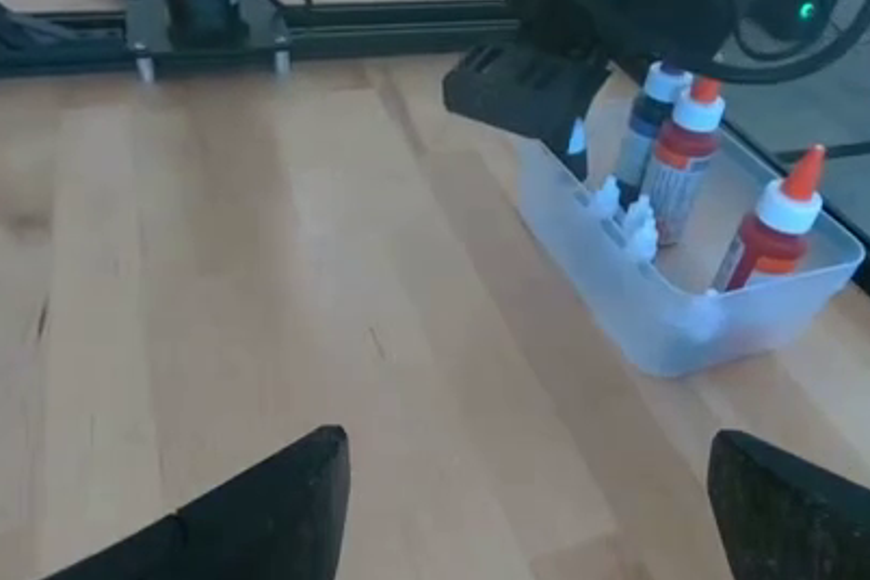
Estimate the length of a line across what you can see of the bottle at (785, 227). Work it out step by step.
Real size ≈ 2.9 cm
Edge pixels: (757, 210), (805, 239)
Apparent size = √((805 - 757)² + (239 - 210)²) = 56 px
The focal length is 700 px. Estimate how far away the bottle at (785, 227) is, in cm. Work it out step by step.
Depth = focal length × real size / apparent size = 700 × 2.9 / 56 = 36.2 cm
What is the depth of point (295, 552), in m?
0.083
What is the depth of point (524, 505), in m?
0.314
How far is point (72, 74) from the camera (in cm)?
54.2
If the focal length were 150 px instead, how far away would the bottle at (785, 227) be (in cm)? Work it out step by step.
Depth = focal length × real size / apparent size = 150 × 2.9 / 56 = 7.8 cm
